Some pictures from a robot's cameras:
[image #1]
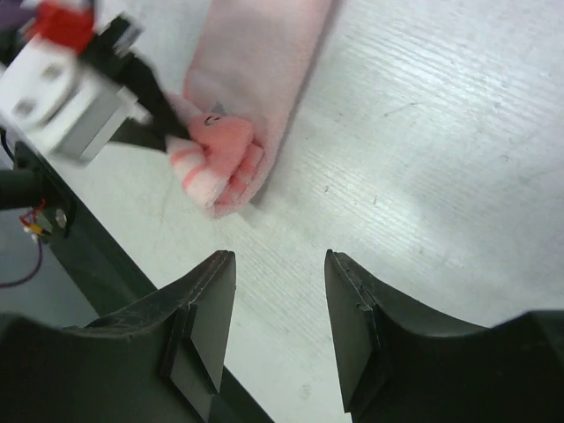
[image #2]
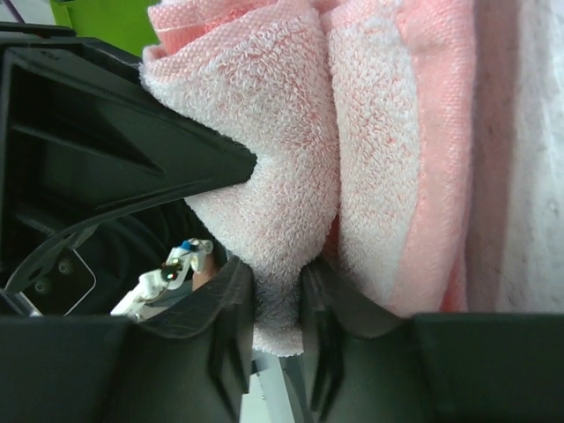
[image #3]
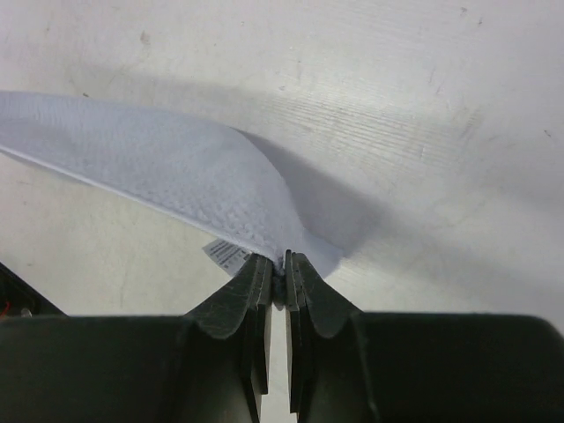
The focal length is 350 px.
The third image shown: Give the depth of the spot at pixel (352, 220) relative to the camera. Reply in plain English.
Seen from the camera, the spot at pixel (352, 220) lies at a depth of 339 mm.
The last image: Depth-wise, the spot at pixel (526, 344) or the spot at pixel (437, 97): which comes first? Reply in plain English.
Of the two, the spot at pixel (526, 344) and the spot at pixel (437, 97), the one nearest the camera is the spot at pixel (526, 344).
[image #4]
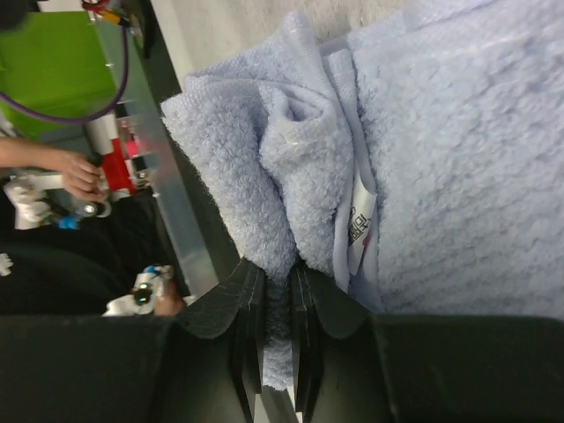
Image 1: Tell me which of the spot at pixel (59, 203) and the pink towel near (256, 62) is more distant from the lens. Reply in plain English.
Measured from the camera, the farther of the spot at pixel (59, 203) and the pink towel near (256, 62) is the spot at pixel (59, 203).
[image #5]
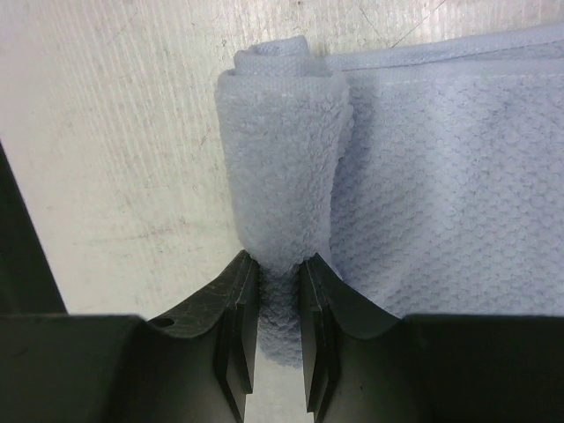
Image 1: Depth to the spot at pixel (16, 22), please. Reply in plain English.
The spot at pixel (16, 22) sits 194 mm from the camera.
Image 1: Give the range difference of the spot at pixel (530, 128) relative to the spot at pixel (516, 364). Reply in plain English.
With the spot at pixel (516, 364) set to zero depth, the spot at pixel (530, 128) sits at 151 mm.
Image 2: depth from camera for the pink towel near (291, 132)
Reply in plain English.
The image puts the pink towel near (291, 132) at a depth of 103 mm.
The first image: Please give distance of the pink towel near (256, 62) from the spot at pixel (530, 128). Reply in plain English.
Between the pink towel near (256, 62) and the spot at pixel (530, 128), the distance is 199 mm.
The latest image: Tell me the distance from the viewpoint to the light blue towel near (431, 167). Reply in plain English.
The camera is separated from the light blue towel near (431, 167) by 137 mm.
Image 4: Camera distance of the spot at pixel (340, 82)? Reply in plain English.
Relative to the camera, the spot at pixel (340, 82) sits at a depth of 92 mm.
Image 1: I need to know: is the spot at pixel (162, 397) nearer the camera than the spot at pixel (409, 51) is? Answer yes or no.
Yes.
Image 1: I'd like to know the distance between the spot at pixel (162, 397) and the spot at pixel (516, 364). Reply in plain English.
The distance from the spot at pixel (162, 397) to the spot at pixel (516, 364) is 58 mm.
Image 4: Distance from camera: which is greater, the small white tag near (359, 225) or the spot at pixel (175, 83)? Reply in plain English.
Of the small white tag near (359, 225) and the spot at pixel (175, 83), the camera is farther from the spot at pixel (175, 83).
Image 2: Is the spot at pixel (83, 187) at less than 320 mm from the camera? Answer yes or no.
Yes.
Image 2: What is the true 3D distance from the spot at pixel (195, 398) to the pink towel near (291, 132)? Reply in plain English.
The 3D distance between the spot at pixel (195, 398) and the pink towel near (291, 132) comes to 73 mm.
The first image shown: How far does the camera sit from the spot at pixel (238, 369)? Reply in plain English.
From where the picture was taken, the spot at pixel (238, 369) is about 346 mm away.
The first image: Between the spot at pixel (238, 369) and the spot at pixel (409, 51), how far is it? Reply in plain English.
Straight-line distance, the spot at pixel (409, 51) to the spot at pixel (238, 369): 315 mm.
